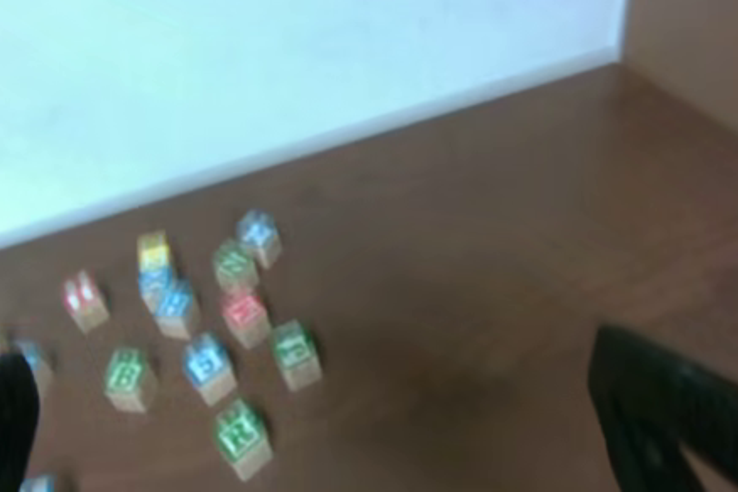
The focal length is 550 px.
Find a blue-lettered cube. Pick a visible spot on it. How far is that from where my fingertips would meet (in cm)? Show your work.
Where the fingertips would meet: pixel (294, 386), depth ≈ 9.5 cm
Blue-lettered cube: pixel (208, 367), depth ≈ 44.2 cm
Forward = object depth - fingertip depth = 44.2 - 9.5 = 34.7 cm
Right of the fingertips ≈ -7.0 cm
Down from the fingertips ≈ 11.3 cm
Distance = √(forward² + right² + down²) = √(34.7² + (-7.0)² + 11.3²) = 37.2 cm
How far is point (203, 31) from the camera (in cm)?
57.8
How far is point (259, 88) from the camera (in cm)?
63.2
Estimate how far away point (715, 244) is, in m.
0.48
